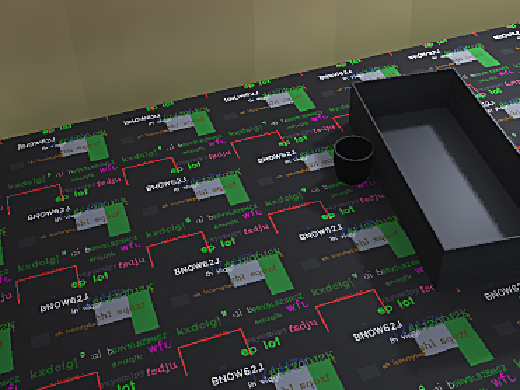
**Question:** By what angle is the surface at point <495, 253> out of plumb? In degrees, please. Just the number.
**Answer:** 0

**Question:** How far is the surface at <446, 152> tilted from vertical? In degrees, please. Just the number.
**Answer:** 90

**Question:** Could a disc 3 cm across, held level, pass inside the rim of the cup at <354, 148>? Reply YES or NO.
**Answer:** YES

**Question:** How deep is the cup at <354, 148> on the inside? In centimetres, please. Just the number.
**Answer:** 5

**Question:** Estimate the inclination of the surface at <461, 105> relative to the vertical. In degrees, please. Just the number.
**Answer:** 0

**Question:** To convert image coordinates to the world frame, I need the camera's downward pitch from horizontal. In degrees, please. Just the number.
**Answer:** 42

